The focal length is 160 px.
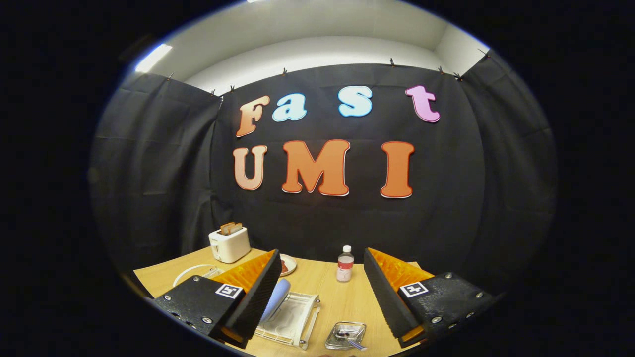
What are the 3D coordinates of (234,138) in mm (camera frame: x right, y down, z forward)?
(-602, -372, 969)

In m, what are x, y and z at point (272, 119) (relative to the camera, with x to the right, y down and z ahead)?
(-0.304, -0.456, 0.888)

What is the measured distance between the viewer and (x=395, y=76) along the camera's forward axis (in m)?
0.686

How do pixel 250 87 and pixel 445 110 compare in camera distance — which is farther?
pixel 250 87

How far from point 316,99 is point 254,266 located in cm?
94.9

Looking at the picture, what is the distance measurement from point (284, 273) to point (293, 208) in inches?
15.29

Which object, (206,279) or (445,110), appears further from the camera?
(445,110)

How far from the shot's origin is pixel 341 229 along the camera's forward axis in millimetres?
750

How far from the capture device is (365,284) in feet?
1.574

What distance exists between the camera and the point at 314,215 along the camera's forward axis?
0.791 metres

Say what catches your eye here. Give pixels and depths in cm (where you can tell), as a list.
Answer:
- small metal basket [346, 335]
- small clear bottle [345, 264]
- pale blue plate [276, 297]
- white wire dish rack [292, 322]
- small dish [287, 264]: 63.1 cm
- wooden bench [347, 302]: 38.6 cm

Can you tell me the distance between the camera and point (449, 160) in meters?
0.609

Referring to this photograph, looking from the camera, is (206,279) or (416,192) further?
(416,192)

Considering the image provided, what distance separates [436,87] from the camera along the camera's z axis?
1.999 ft

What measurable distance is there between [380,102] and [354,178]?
49.4cm

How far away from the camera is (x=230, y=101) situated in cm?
102.5

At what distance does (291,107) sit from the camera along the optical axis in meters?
0.853

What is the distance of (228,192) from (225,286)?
42.43 inches
